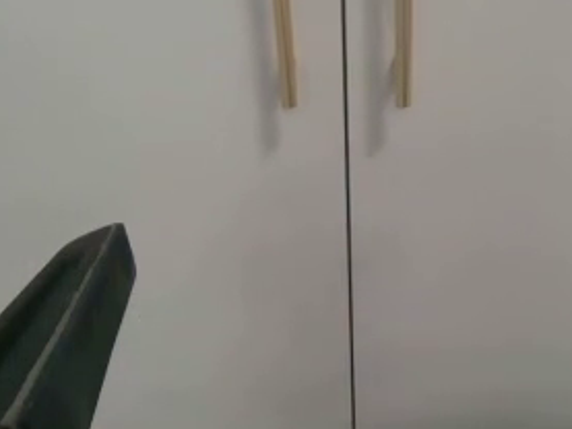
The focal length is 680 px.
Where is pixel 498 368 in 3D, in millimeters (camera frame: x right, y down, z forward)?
(195, 140, 594)

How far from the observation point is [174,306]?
583 mm

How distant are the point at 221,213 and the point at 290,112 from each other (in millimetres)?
101

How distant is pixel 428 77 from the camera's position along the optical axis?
0.463 m

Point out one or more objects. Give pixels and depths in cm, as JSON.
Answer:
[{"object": "double cabinet doors", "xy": [546, 203], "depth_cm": 50.3}]

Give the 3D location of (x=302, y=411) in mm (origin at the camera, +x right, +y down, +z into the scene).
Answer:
(17, 190, 641)

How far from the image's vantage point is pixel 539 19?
436 millimetres

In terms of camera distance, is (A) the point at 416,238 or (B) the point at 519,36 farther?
(A) the point at 416,238

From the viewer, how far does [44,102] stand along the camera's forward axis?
1.629ft

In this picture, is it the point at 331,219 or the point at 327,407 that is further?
the point at 327,407

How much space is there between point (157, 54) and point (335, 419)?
0.376 metres

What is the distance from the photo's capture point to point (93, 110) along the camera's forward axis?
496 millimetres

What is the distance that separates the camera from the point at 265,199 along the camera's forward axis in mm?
522

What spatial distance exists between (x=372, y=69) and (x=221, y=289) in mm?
224

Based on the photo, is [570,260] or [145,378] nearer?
[570,260]

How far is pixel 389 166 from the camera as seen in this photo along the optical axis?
49.9 centimetres

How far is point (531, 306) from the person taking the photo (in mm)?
555

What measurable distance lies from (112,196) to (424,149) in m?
0.239
